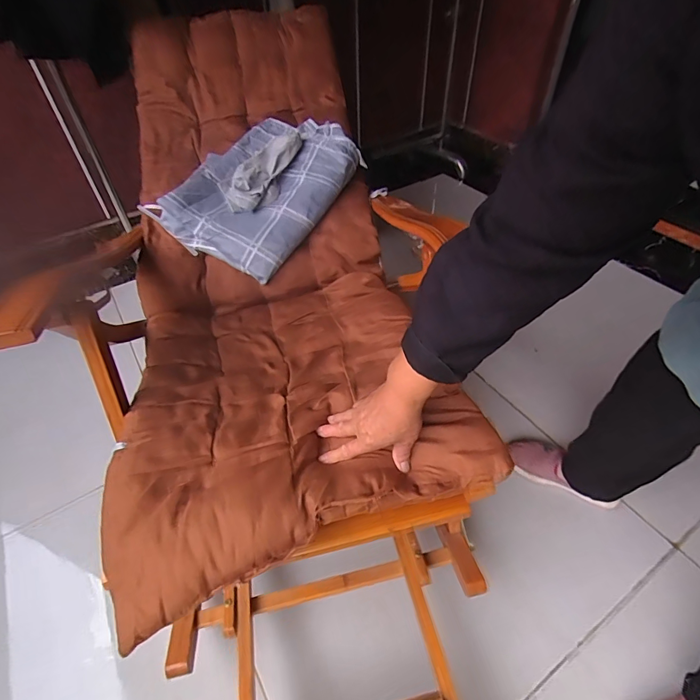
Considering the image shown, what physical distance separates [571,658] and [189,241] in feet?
3.35

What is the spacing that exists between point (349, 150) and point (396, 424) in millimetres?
621

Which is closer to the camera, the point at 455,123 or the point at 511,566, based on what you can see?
the point at 511,566

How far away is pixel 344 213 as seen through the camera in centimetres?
85.2

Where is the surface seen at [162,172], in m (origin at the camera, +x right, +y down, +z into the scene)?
(-0.407, -0.385, 0.900)

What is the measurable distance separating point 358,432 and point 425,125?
183.1cm

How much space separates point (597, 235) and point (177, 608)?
528 millimetres

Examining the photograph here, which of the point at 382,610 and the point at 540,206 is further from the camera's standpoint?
the point at 382,610

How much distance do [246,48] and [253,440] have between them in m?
0.89

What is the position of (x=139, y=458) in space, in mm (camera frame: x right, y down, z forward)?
(-268, 138, 527)

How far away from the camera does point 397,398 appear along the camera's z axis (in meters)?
0.46

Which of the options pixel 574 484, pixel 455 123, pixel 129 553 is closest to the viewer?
pixel 129 553

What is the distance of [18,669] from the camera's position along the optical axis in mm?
716

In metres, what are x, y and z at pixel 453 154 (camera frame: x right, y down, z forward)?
(0.440, -0.833, 1.766)

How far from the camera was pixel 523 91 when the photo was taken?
1.76 metres

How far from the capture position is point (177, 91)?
95.6cm

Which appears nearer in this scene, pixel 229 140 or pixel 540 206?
pixel 540 206

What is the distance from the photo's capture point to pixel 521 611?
0.80 meters

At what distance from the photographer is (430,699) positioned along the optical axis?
1.904 feet

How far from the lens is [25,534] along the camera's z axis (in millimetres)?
831

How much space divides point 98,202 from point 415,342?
1.61 meters

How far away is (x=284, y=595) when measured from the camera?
2.341 feet

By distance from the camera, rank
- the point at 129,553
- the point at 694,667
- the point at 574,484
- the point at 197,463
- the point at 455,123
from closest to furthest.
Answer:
the point at 129,553, the point at 197,463, the point at 694,667, the point at 574,484, the point at 455,123
